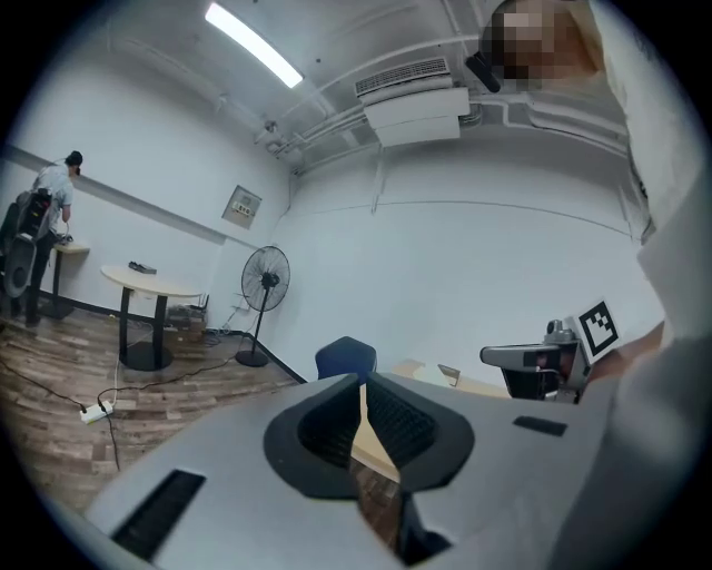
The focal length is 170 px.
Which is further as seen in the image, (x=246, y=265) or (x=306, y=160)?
(x=306, y=160)

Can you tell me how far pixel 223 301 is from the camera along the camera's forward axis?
208.6 centimetres

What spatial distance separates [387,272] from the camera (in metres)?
1.464

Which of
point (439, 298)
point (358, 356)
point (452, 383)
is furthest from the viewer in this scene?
point (439, 298)

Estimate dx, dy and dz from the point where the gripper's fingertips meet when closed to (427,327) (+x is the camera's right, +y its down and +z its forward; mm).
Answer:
(510, 247, 1085)

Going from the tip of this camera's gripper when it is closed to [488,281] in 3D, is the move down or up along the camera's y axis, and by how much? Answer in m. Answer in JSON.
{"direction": "up", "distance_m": 0.104}

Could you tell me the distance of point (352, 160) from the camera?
2086 millimetres

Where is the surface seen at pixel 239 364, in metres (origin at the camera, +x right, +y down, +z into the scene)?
(-1.372, 0.883, 1.598)

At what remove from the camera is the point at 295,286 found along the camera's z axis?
81.28 inches

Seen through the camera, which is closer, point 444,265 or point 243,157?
point 444,265

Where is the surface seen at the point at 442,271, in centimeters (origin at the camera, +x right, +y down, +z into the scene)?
(64.8, -13.2, 122.6)

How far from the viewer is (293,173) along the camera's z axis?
2.545 meters

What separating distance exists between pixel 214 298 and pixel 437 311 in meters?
2.790

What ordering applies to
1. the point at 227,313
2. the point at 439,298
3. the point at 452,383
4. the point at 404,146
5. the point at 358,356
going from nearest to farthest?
1. the point at 452,383
2. the point at 358,356
3. the point at 439,298
4. the point at 404,146
5. the point at 227,313

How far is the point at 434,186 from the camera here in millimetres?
1399

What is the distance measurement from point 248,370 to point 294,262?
1.455m

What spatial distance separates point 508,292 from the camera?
94.7 centimetres

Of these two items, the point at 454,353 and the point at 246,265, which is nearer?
the point at 454,353

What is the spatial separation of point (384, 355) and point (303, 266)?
144.8 centimetres

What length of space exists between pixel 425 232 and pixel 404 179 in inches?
28.51

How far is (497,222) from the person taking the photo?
41.67 inches

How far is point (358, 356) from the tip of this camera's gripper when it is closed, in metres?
0.978

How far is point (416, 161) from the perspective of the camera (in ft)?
5.137

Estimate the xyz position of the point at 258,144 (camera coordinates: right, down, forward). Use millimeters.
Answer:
(-1588, -2285, 1935)

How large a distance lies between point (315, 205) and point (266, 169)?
1.128 meters

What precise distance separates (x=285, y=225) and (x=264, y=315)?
1.481 m

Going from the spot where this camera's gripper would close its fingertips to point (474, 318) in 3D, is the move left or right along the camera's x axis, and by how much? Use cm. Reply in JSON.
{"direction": "right", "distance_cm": 80.6}
